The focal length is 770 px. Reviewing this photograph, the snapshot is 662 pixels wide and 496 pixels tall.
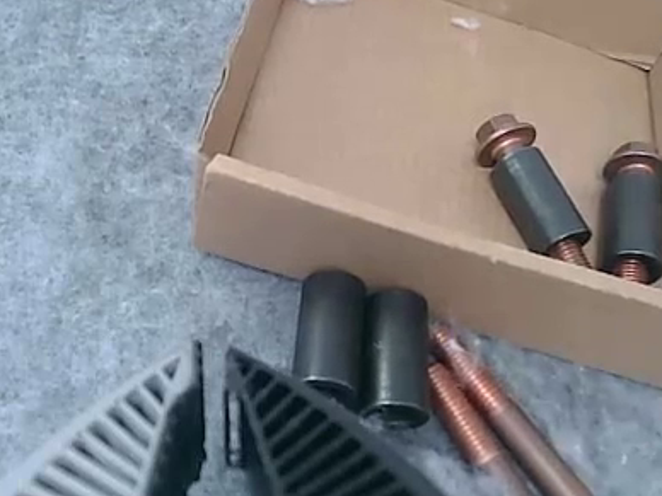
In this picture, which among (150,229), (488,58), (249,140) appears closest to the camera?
(150,229)

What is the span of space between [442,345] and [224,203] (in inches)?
2.88

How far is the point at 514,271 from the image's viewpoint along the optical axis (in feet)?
0.646

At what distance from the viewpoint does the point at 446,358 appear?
217mm

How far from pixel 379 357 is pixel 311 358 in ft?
0.061

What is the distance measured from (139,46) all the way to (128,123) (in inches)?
1.41

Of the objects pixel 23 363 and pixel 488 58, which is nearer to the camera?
pixel 23 363

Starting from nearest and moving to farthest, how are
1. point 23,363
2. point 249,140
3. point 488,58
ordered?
1. point 23,363
2. point 249,140
3. point 488,58

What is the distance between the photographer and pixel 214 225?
8.19 inches

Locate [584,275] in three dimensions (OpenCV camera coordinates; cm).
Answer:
(6.3, 0.7, 19.8)

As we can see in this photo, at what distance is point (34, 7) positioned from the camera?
10.34 inches

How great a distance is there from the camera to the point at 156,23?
27.2 cm

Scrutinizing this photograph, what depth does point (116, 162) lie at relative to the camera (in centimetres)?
23.3

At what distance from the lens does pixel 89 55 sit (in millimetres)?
256

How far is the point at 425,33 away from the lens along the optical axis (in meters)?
0.296

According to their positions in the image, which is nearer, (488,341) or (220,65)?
(488,341)

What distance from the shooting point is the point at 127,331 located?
20.3 centimetres

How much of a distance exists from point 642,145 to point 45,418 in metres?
0.206

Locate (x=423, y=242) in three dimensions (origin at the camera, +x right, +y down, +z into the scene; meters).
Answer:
(0.023, -0.001, 0.194)

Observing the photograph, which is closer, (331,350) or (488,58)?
(331,350)

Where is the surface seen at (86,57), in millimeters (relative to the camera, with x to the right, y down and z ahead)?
(-82, -64, 256)

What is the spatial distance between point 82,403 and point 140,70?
0.394ft

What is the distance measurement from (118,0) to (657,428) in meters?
0.225
